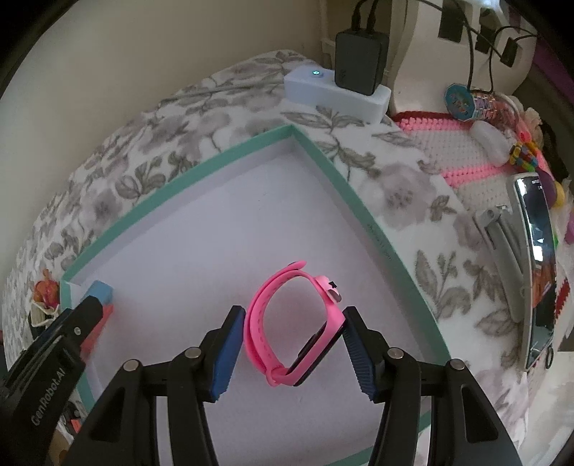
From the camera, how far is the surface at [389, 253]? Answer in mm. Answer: 121 millimeters
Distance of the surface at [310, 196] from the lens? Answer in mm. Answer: 161 millimeters
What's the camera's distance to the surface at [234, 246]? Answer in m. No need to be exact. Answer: 0.16 meters
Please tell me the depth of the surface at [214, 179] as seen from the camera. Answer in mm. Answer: 166 millimeters
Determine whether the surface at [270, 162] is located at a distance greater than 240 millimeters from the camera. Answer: Nope
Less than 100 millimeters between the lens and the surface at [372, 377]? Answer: Yep
